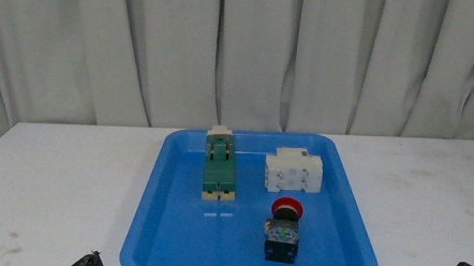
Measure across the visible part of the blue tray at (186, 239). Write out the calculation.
Actual size ≈ 25.5 cm
Edge pixels: (140, 205), (359, 212)
Size in pixels = √((359 - 140)² + (212 - 205)²) = 219 px
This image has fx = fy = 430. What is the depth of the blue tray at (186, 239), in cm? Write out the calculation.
Depth = focal length × actual size / size in pixels = 430 × 25.5 / 219 = 50.1 cm
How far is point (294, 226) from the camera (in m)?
0.47
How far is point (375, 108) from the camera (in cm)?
71.3
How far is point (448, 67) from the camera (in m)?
0.66
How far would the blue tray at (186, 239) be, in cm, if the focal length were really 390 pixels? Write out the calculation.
Depth = focal length × actual size / size in pixels = 390 × 25.5 / 219 = 45.4 cm
